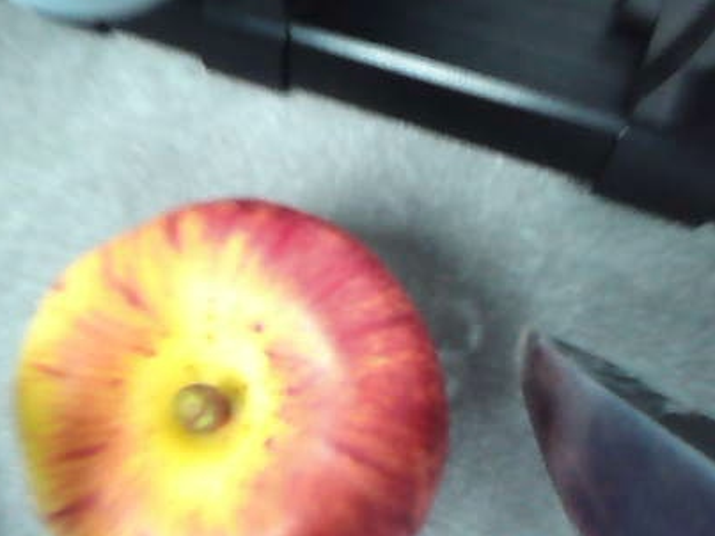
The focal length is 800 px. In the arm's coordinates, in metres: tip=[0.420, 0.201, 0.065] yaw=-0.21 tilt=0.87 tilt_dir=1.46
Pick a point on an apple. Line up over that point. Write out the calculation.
Apple: at (231, 396)
Where the gripper would land: (249, 349)
Gap right in the picture ≈ -0.001 m
Gap up in the picture ≈ -0.013 m
Picture right, in the arm's axes = (cos(yaw), sin(yaw)) = (cos(-0.21), sin(-0.21)) = (0.978, -0.208)
Picture up, in the arm's axes = (-sin(yaw), cos(yaw)) = (0.208, 0.978)
Move = gap right · picture right + gap up · picture up = -0.001 · (0.978, -0.208) + (-0.013) · (0.208, 0.978) = (-0.004, -0.013) m
Goal = tip + move = (0.420, 0.201) + (-0.004, -0.013) = (0.416, 0.188) m
Length of the move = √((-0.004)² + (-0.013)²) = 0.014 m
Already lined up (within 0.02 m)? 0.014 < 0.02, so yes
